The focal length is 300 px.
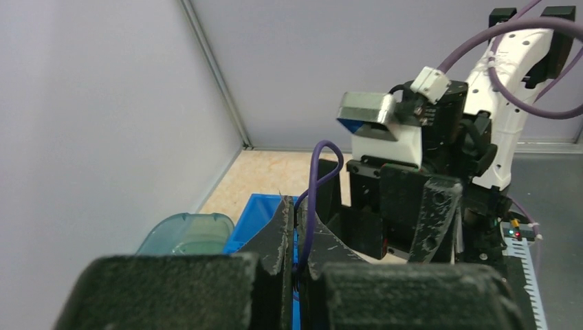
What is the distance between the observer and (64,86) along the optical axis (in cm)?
58.7

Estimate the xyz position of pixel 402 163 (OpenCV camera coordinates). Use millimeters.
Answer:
(85, -1, 239)

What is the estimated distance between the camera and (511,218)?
2.119ft

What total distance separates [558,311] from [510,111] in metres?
0.36

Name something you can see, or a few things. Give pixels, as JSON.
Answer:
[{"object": "strand", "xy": [312, 180]}]

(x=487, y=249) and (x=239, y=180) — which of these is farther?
(x=239, y=180)

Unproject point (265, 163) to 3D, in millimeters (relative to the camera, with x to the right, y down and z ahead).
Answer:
(-105, -4, 1026)

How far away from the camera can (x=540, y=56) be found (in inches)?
15.79

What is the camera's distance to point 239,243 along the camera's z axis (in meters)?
0.66

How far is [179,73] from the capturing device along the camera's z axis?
860 mm

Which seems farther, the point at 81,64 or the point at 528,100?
the point at 81,64

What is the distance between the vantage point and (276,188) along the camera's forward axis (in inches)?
36.07

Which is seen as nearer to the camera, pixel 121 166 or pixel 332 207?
pixel 332 207

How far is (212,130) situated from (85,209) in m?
0.46

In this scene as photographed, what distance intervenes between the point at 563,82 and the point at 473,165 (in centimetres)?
61.4

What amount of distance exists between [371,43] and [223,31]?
1.443ft

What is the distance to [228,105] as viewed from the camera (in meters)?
1.06

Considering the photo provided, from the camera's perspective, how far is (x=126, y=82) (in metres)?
0.71
